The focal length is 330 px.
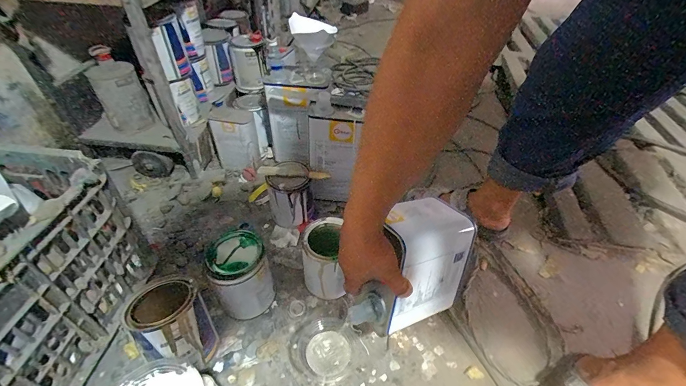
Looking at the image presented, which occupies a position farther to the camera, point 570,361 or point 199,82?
point 199,82

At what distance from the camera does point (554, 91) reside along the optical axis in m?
0.56

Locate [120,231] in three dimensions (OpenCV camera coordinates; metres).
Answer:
(-0.392, 0.067, 0.587)

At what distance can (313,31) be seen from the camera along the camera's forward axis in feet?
2.26

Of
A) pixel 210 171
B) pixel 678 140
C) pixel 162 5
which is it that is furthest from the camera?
pixel 678 140

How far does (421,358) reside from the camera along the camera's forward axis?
585 millimetres

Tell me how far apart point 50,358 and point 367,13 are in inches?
87.03

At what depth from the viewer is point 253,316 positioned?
0.64 meters

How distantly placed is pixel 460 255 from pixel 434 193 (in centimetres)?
35.0

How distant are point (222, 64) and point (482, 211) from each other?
87.9 centimetres

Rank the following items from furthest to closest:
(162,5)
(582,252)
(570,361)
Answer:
(582,252)
(162,5)
(570,361)

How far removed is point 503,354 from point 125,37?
1007 millimetres

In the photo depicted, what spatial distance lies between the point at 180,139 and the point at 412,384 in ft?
2.44

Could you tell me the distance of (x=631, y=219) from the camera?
84.9cm

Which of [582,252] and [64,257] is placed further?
[582,252]

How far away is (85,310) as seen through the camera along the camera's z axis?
1.742ft

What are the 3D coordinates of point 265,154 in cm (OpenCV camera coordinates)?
(-23.7, -11.8, 100.9)

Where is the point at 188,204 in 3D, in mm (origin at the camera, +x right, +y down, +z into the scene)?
(-403, 30, 864)

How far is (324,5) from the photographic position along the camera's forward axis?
6.442 feet

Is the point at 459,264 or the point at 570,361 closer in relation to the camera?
the point at 459,264

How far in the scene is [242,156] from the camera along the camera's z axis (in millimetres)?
921

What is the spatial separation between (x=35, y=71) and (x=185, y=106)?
299mm

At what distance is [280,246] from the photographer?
764 millimetres
